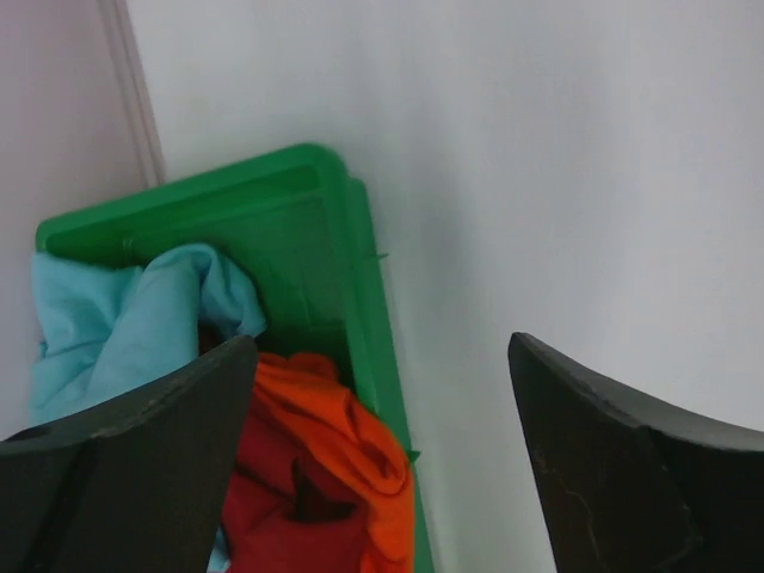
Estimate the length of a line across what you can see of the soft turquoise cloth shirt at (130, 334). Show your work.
Actual span ≈ 14.7 cm
Opposite edges: (42, 339), (264, 327)
Span in pixels = √((264 - 42)² + (339 - 327)²) = 222 px
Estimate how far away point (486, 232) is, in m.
0.257
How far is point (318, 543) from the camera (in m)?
0.238
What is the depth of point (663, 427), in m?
0.074
